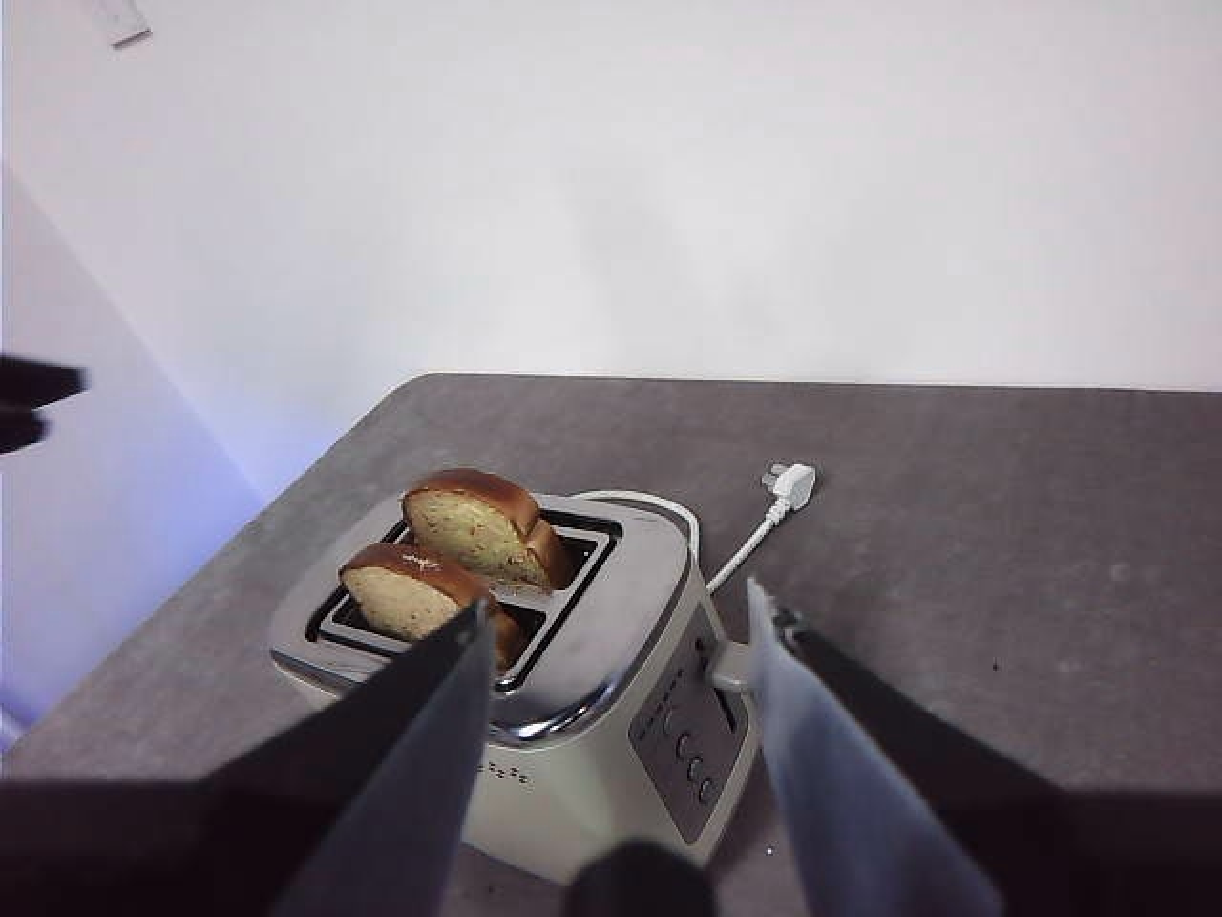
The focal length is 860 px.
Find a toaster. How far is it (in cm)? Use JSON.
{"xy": [613, 746], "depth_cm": 40.7}
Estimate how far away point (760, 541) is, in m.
0.700
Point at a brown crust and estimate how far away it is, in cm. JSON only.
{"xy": [413, 562], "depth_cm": 45.3}
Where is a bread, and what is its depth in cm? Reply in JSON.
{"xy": [472, 516], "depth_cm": 49.7}
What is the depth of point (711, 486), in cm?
77.8
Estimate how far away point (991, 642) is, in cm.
55.7
